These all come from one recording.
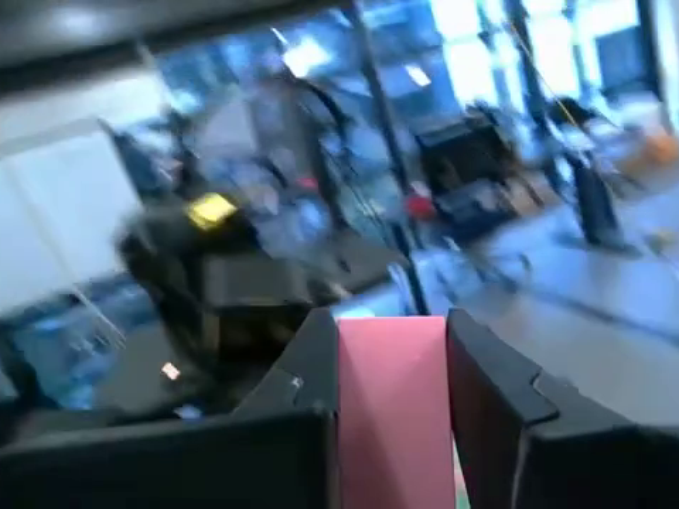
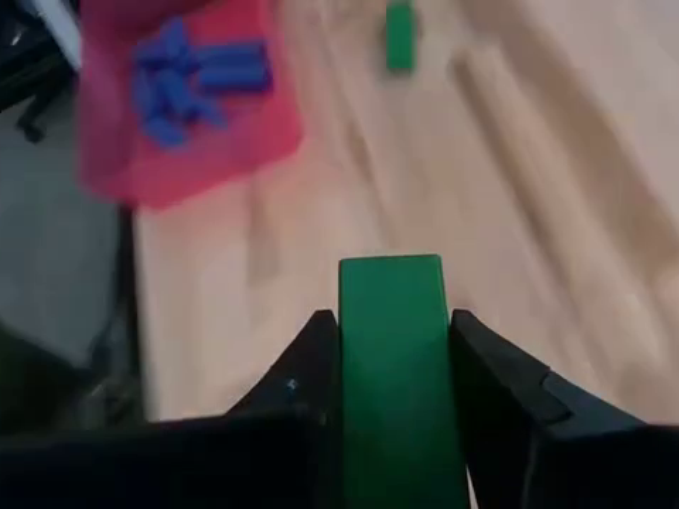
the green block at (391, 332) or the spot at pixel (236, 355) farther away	the spot at pixel (236, 355)
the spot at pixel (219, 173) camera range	1.3 feet
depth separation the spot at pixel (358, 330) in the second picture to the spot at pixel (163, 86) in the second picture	1.2 feet
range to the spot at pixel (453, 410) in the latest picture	0.3 feet
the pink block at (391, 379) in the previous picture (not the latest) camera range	0.3 feet
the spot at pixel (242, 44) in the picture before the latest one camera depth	10.8 feet
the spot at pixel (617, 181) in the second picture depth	1.0 feet
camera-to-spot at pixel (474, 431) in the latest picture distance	0.3 feet
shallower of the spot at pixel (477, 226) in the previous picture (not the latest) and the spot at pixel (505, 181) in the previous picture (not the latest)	the spot at pixel (505, 181) in the previous picture (not the latest)
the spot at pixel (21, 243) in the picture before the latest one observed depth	9.2 feet
